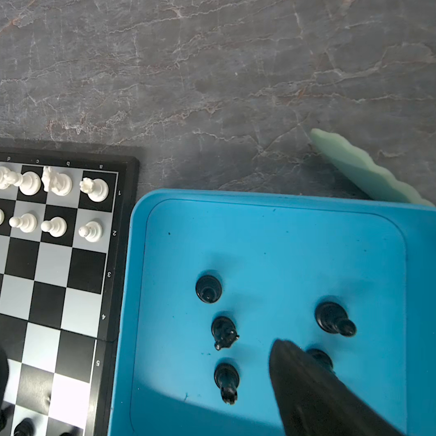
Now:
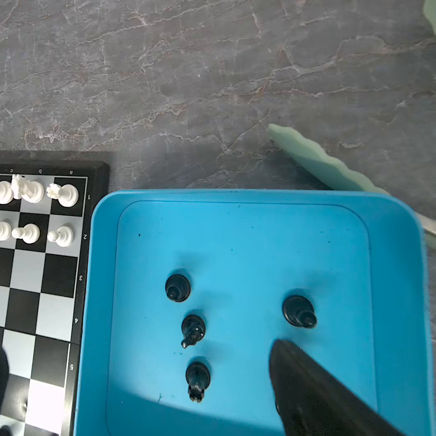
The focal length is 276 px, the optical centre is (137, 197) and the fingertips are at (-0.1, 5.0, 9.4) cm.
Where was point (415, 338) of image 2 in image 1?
out of view
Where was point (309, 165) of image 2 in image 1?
[352, 173]
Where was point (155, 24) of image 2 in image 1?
[191, 17]
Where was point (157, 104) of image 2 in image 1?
[191, 101]
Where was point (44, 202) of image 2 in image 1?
[72, 195]
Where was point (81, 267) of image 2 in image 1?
[110, 264]
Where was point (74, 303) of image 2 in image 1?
[102, 299]
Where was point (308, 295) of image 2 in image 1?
[341, 303]
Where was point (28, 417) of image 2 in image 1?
[51, 410]
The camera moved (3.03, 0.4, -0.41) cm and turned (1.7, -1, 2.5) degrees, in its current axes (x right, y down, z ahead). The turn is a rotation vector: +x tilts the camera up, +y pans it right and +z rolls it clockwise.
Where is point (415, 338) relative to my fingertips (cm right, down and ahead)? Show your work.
In image 1: out of view, so can't triangulate
Estimated depth ≈ 13.6 cm
Right of the camera ≈ 13.8 cm
Down from the camera ≈ 6.5 cm
From the fingertips = (right, down, depth) - fingertips = (13.8, 6.5, 13.6) - (-0.1, 5.0, 9.4) = (13.9, 1.5, 4.2) cm
Would closing now pinch that exact spot? no
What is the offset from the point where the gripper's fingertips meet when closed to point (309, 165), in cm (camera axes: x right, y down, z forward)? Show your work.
In image 1: (352, 173)
Lens distortion: small
Corrected for the turn = (352, 173) rotated by (-1.7, 1, -2.5) degrees = (358, 171)
Shift in x = 358 - 309 = 49 px
Pixels from centre = 358 - 137 = 221 px
Depth = (focal length · move right - pixels from centre · move ahead) / shift = (276 · 3.03 - 221 · (-0.41)) / 49 = (836.28 - (-90.61)) / 49 = 926.89 / 49 = 18.9 cm
Right of the camera ≈ 11.9 cm
Down from the camera ≈ -2.0 cm
From the fingertips = (right, down, depth) - fingertips = (11.9, -2.0, 18.9) - (-0.1, 5.0, 9.4) = (12.0, -7.0, 9.5) cm
Would closing now pinch that exact spot? no
